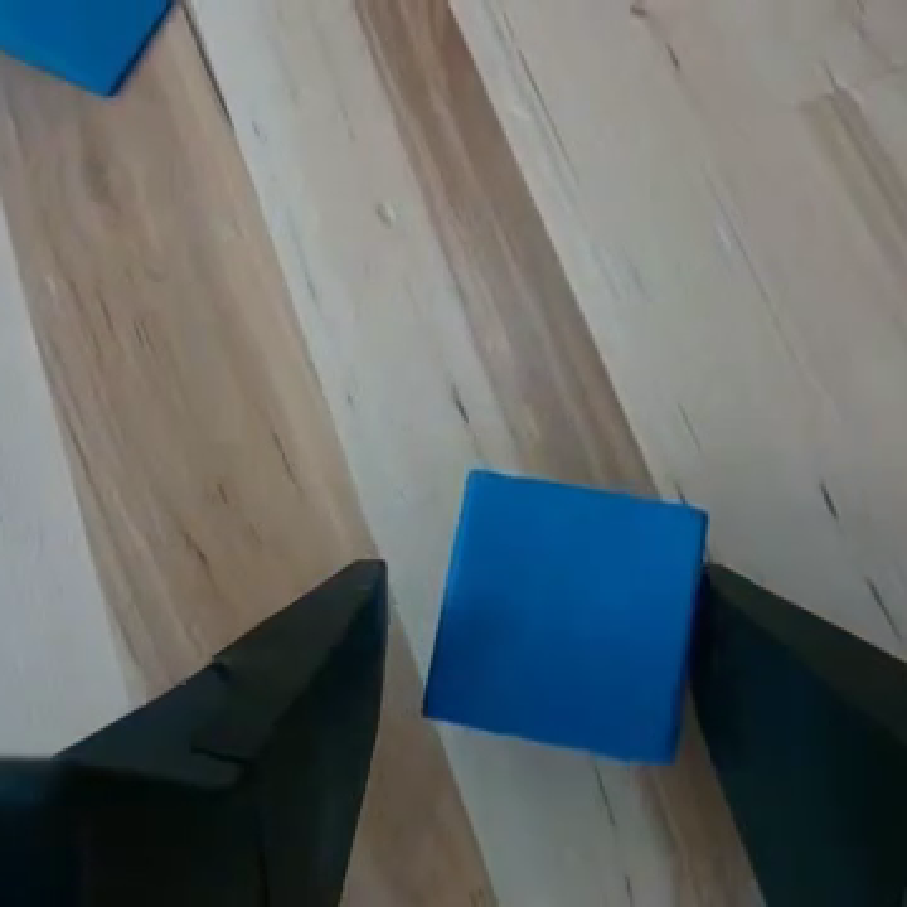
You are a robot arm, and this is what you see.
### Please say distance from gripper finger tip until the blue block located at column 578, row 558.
It's 0.4 in.

